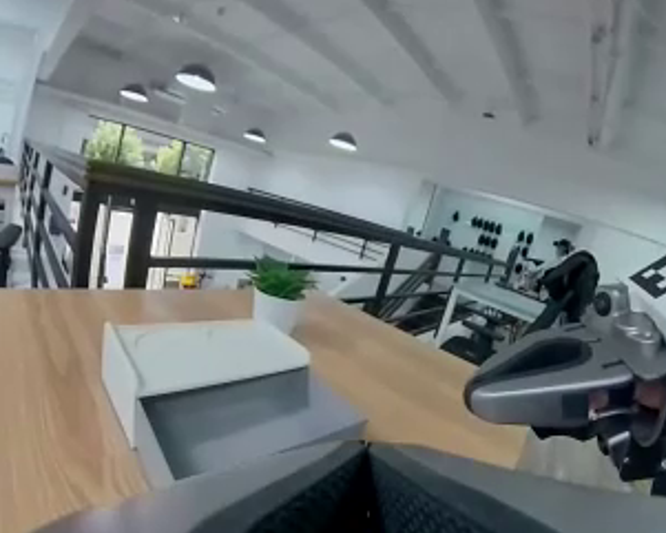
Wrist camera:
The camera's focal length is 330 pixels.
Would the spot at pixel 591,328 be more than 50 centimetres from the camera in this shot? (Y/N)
N
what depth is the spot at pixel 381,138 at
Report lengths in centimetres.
597.2
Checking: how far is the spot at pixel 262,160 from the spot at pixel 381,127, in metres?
2.432
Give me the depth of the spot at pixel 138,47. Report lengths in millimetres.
4984
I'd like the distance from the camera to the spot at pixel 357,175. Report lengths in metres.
6.175
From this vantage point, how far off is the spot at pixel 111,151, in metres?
5.703
